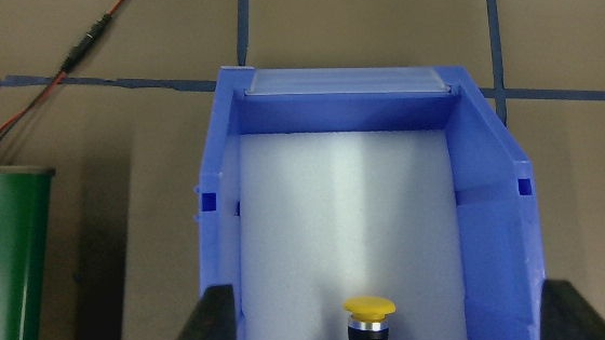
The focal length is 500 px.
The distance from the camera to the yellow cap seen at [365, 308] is 355 millimetres.
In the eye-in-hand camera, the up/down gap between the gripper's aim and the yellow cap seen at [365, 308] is 101 millimetres down.
